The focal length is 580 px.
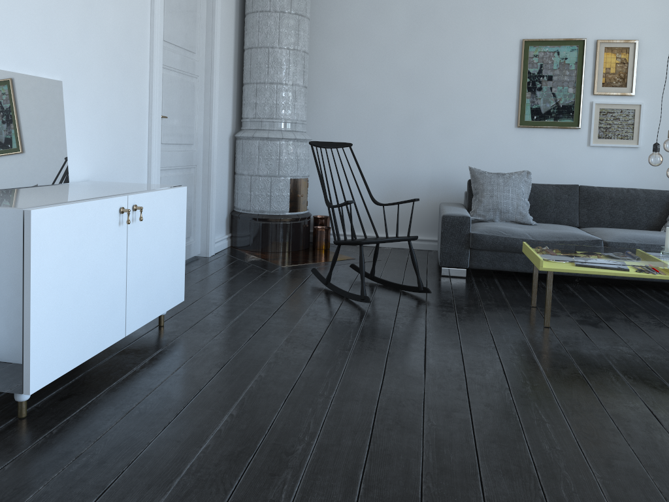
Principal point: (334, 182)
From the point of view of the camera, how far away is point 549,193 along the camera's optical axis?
197 inches

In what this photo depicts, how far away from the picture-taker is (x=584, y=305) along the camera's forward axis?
3.75 metres

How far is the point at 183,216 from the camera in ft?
9.87

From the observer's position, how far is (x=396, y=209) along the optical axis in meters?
5.63

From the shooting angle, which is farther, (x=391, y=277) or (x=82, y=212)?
(x=391, y=277)

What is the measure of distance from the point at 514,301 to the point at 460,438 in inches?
77.7

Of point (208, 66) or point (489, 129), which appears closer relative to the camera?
point (208, 66)

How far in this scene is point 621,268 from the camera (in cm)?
316

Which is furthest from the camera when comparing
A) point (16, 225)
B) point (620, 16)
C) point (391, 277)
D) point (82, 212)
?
point (620, 16)

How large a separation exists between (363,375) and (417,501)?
0.87 metres

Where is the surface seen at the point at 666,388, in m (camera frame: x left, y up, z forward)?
(-1.41, -0.88, 2.45)

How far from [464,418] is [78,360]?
1.45 meters

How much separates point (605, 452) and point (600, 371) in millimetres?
771

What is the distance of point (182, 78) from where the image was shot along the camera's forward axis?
4353 millimetres

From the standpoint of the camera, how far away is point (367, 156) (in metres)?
5.64

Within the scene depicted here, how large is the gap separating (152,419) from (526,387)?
1.49 metres

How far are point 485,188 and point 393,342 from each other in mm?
2315

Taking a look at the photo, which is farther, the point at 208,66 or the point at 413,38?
the point at 413,38

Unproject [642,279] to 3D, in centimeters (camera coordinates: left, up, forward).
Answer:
(-225, -71, 420)

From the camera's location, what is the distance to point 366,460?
6.02 feet

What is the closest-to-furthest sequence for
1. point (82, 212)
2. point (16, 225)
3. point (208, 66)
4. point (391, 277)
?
point (16, 225), point (82, 212), point (391, 277), point (208, 66)

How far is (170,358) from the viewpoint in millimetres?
2565

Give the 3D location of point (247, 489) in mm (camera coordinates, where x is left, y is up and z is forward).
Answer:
(244, -865, 1623)
